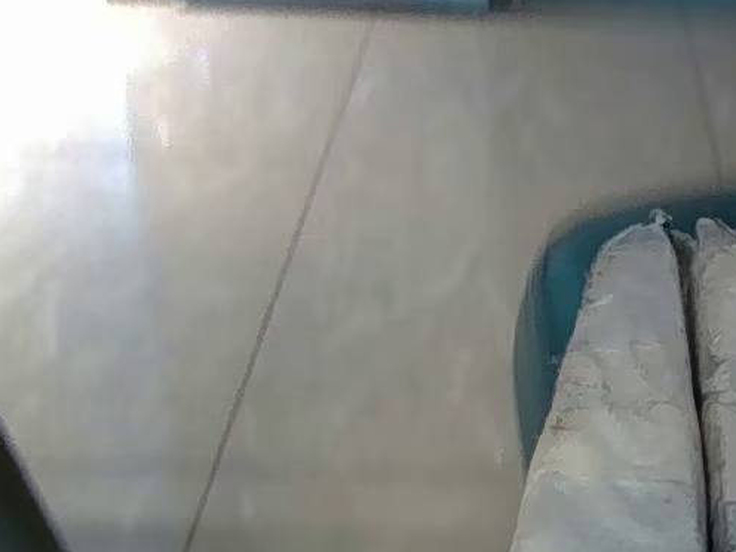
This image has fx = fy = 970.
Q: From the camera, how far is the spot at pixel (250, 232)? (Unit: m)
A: 1.40
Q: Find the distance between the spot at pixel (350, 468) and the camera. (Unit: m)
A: 1.05
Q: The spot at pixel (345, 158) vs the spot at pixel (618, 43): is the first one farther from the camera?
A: No
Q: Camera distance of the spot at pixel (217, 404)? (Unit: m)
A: 1.14
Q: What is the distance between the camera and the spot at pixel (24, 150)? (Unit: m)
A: 1.60
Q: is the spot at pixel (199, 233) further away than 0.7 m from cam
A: Yes
